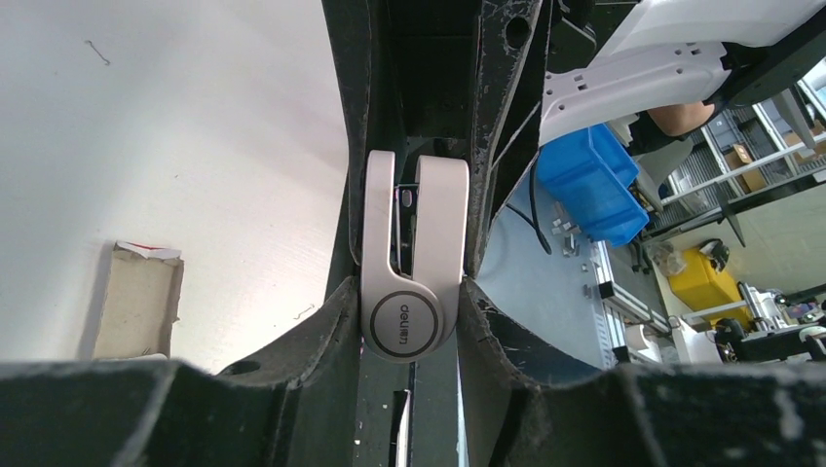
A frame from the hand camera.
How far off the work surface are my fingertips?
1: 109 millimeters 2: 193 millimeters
2: 193 millimeters

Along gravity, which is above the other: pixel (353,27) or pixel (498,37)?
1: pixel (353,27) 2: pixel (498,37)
2: pixel (498,37)

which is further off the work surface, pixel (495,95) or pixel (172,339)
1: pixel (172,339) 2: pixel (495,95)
2: pixel (495,95)

